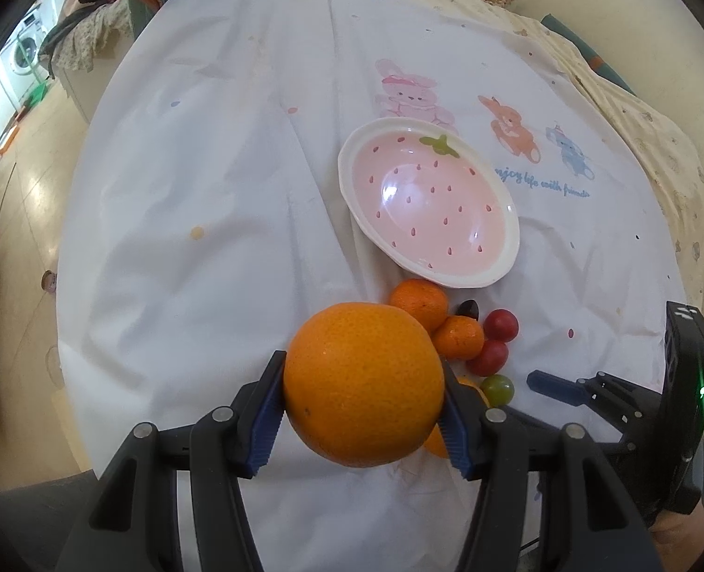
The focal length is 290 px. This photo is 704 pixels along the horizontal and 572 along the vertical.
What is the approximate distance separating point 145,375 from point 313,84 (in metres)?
0.331

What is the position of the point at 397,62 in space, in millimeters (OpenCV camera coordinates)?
(66, -335, 330)

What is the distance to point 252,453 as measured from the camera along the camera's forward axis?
65mm

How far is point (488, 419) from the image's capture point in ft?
0.233

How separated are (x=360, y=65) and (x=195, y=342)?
1.249ft

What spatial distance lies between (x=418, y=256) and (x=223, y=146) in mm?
197

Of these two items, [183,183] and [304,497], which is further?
[183,183]

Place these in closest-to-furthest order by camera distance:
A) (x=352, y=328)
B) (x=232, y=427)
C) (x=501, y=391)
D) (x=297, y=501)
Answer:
1. (x=232, y=427)
2. (x=352, y=328)
3. (x=297, y=501)
4. (x=501, y=391)

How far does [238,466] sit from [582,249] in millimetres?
437

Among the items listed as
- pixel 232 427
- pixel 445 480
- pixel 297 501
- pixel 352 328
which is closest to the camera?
pixel 232 427

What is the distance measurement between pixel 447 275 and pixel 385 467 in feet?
0.511

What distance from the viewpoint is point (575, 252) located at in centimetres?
29.6

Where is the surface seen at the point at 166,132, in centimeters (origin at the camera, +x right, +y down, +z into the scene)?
(-17.6, -14.5, 20.0)

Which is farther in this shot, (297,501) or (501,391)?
(501,391)

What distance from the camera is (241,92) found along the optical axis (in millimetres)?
241

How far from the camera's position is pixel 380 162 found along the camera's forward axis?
27.0cm

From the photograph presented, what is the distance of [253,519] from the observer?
13.3 centimetres

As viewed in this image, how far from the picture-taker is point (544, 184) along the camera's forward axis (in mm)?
325

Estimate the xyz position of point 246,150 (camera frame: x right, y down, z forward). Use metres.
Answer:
(-0.092, -0.118, 0.217)

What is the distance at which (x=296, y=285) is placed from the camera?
7.91 inches

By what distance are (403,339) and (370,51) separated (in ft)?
1.420

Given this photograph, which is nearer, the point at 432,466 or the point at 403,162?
the point at 432,466

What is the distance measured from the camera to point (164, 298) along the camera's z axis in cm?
16.7
